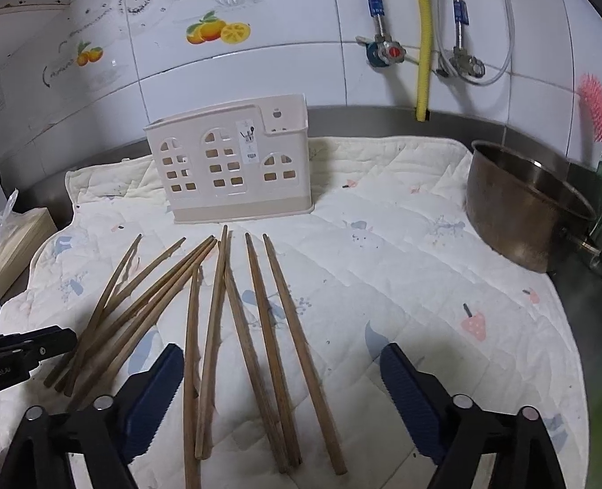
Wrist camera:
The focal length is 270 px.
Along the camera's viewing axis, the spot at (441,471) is 0.04 m out.
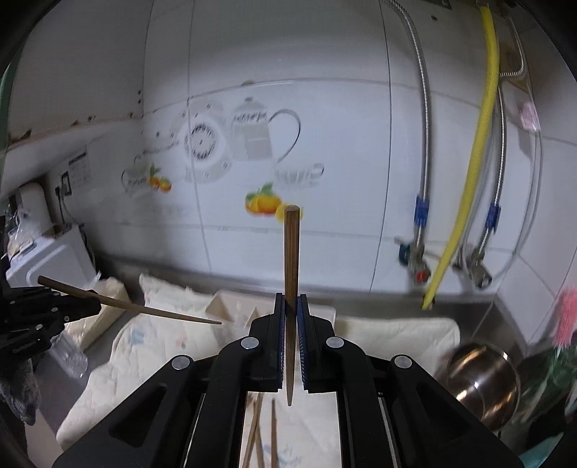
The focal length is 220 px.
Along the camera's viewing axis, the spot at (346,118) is 0.27 m out.
